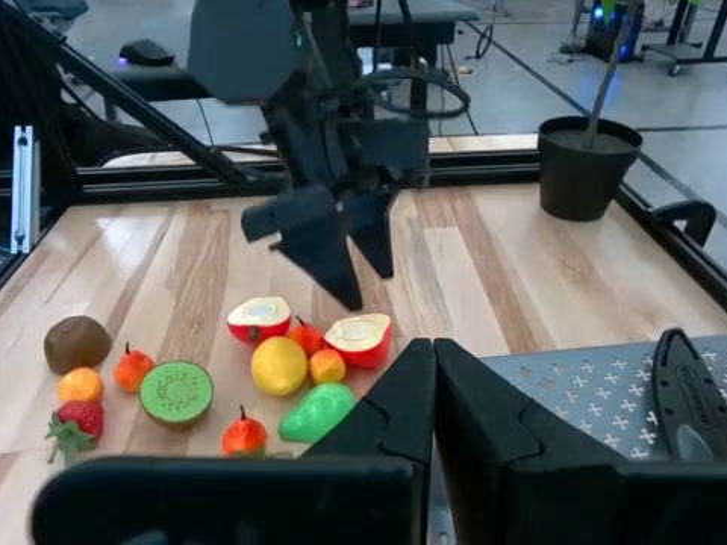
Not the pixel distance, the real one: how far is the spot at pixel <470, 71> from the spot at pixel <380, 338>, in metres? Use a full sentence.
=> The vector from the spot at pixel <470, 71> to the spot at pixel <380, 338> has a length of 4.048 metres.
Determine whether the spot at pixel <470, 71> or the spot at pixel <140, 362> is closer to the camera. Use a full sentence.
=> Measured from the camera, the closer of the spot at pixel <470, 71> and the spot at pixel <140, 362> is the spot at pixel <140, 362>.
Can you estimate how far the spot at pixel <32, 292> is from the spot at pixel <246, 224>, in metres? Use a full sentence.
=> The distance separating the spot at pixel <246, 224> and the spot at pixel <32, 292> is roughly 0.340 metres.
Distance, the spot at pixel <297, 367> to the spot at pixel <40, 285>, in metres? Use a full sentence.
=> The straight-line distance between the spot at pixel <297, 367> and the spot at pixel <40, 285> is 0.327 metres.
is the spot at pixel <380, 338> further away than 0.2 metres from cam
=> yes
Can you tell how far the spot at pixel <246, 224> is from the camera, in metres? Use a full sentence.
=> From the lens, the spot at pixel <246, 224> is about 0.308 metres away.
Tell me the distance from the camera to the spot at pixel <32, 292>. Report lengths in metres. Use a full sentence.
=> The scene depth at the spot at pixel <32, 292> is 0.515 metres.
